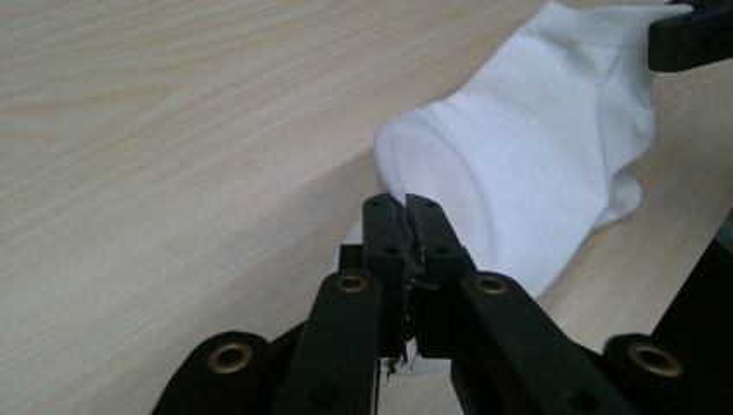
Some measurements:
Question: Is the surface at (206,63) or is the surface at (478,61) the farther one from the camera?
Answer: The surface at (478,61).

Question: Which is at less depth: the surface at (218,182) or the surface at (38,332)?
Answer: The surface at (38,332).

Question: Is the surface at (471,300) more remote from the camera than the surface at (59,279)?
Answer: No.

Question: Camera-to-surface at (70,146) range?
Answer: About 16.4 centimeters.

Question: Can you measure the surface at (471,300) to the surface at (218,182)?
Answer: About 13.6 centimeters.

